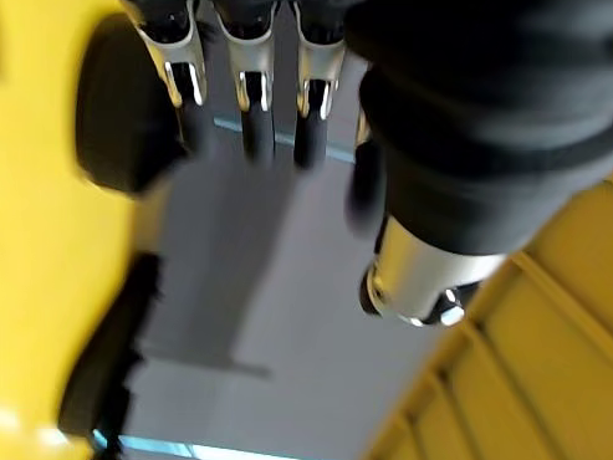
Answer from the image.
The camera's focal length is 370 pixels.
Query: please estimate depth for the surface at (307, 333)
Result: 1.205 m
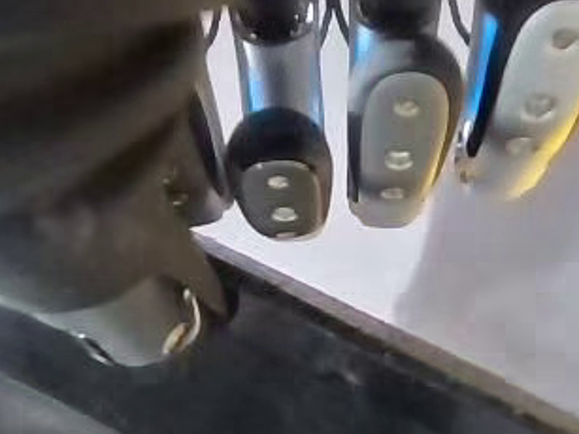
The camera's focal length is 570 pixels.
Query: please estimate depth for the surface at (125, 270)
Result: 0.074 m
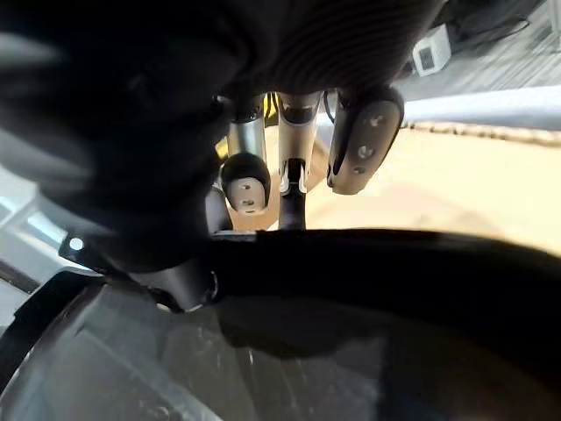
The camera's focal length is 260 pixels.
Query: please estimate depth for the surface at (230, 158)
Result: 0.104 m
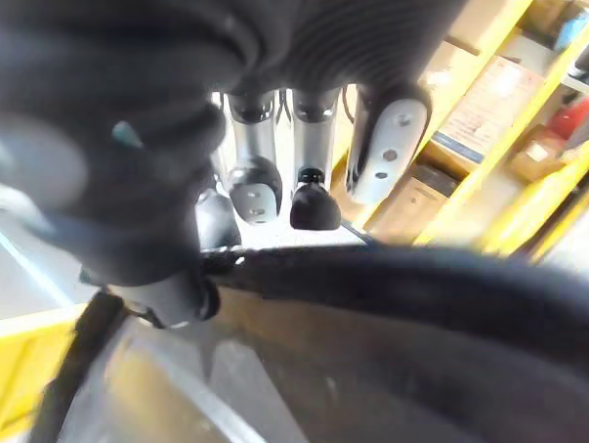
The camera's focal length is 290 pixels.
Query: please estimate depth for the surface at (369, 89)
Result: 0.079 m
